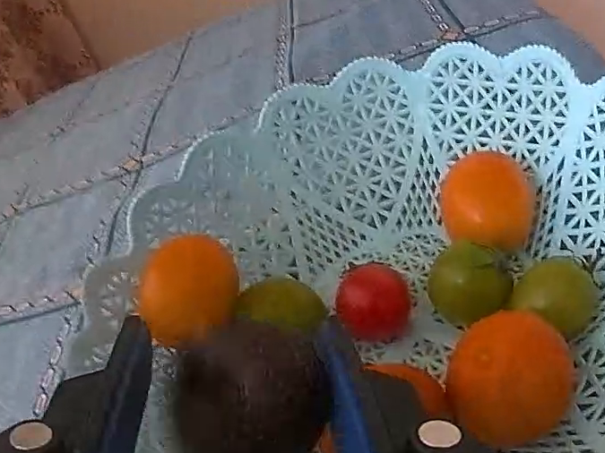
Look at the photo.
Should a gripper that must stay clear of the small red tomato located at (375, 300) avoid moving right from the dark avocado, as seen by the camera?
Yes
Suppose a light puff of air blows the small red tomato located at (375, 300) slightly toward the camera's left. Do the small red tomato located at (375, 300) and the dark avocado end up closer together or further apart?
Closer together
